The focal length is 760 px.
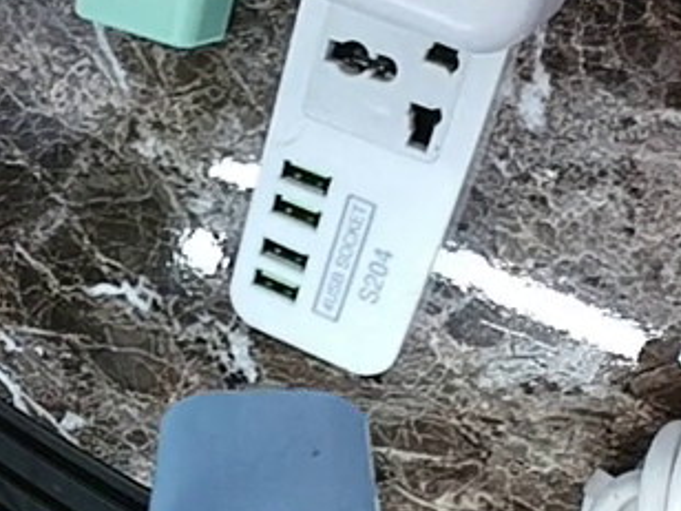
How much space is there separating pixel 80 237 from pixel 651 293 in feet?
0.607

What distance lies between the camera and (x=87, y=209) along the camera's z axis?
0.814 feet

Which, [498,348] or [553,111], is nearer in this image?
[553,111]

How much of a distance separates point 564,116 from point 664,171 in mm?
30

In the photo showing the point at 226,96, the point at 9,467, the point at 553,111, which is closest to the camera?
the point at 553,111

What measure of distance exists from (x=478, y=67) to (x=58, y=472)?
249mm

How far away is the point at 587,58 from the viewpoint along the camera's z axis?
180 millimetres

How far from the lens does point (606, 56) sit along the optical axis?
17.8cm

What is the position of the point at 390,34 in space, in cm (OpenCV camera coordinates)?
(1.2, -4.9, 16.4)

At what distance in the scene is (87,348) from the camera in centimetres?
27.1

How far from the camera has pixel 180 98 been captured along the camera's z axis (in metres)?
0.221

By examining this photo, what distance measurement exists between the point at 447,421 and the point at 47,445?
0.574 ft

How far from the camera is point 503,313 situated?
21.2cm

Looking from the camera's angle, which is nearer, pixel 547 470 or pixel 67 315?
pixel 547 470

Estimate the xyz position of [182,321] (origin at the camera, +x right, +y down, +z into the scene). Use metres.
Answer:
(-0.053, 0.023, 0.251)

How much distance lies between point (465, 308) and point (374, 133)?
66mm

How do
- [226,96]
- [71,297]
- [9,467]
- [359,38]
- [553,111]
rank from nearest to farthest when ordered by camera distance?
[359,38]
[553,111]
[226,96]
[71,297]
[9,467]

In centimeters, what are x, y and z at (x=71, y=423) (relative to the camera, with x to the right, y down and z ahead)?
(-10.8, 6.9, 29.1)

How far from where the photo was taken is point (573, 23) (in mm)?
177

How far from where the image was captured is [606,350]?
20.5 centimetres

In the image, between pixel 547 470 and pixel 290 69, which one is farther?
pixel 547 470

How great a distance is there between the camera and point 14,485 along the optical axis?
0.321m

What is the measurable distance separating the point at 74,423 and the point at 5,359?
1.56 inches
